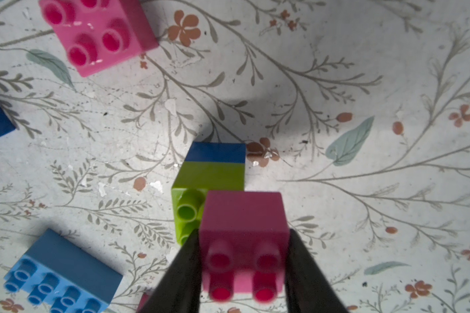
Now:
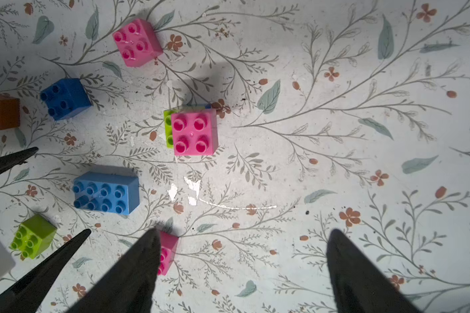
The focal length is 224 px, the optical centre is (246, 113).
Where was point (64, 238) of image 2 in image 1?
[2, 303]
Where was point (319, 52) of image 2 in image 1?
[454, 77]
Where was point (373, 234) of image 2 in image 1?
[439, 305]
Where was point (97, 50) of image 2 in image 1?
[10, 25]
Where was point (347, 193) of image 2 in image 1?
[424, 266]
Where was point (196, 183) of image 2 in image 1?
hidden
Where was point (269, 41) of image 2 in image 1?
[372, 49]
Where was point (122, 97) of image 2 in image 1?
[77, 120]
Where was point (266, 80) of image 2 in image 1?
[349, 116]
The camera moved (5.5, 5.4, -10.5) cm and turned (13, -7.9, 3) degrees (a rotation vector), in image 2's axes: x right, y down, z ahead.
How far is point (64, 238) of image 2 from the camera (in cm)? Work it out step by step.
Same point in image 1: (2, 303)
Lens distortion: small, but non-square pixels can throw off triangulation
Estimated depth ≈ 27.7 cm
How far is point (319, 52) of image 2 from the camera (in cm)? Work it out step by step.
Same point in image 1: (454, 77)
Lens distortion: small
Corrected for the turn = (454, 77) rotated by (-13, 7.9, -3) degrees = (514, 113)
Shift in x = 514 − 319 = 195 px
Pixels from centre = 514 − 246 = 268 px
Depth = (focal length × move right − pixels from centre × move ahead) ÷ shift = (224 × 5.5 − 268 × (-10.5)) ÷ 195 = (1232 − (-2814)) ÷ 195 = 4046 ÷ 195 = 20.7 cm
